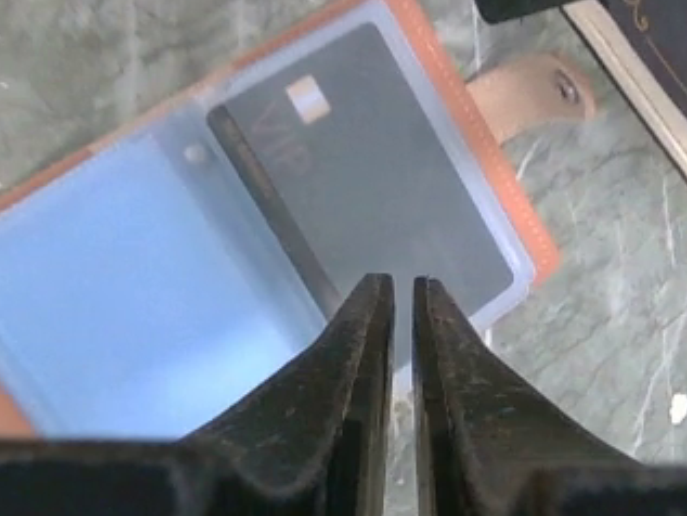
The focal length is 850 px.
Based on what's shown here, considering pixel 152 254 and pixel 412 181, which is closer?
pixel 152 254

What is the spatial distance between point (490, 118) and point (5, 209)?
138 millimetres

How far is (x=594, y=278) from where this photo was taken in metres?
0.28

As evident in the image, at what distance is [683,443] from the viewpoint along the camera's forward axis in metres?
0.29

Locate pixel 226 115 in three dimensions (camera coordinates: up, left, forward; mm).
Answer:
(36, 29, 216)

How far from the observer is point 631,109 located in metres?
0.28

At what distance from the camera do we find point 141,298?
0.21 metres

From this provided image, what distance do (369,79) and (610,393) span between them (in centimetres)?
13.3

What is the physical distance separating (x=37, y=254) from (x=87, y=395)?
0.04 meters

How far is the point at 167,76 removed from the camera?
221mm

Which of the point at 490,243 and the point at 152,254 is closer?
the point at 152,254

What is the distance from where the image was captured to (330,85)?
225mm

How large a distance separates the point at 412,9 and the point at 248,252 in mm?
88

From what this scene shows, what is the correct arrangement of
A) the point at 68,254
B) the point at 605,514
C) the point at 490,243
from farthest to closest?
the point at 490,243 → the point at 68,254 → the point at 605,514

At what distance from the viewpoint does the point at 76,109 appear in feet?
0.70

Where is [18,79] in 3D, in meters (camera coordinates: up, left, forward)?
(0.043, 0.078, 0.207)

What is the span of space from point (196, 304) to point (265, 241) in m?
0.02

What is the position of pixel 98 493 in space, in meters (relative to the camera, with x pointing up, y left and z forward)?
(-0.010, 0.010, 0.038)

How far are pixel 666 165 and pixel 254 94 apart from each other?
0.15 m

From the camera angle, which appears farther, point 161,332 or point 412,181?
point 412,181

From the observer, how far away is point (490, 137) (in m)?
0.26

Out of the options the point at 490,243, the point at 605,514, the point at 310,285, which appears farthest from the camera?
the point at 490,243

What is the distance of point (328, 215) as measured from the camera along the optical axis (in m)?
0.23
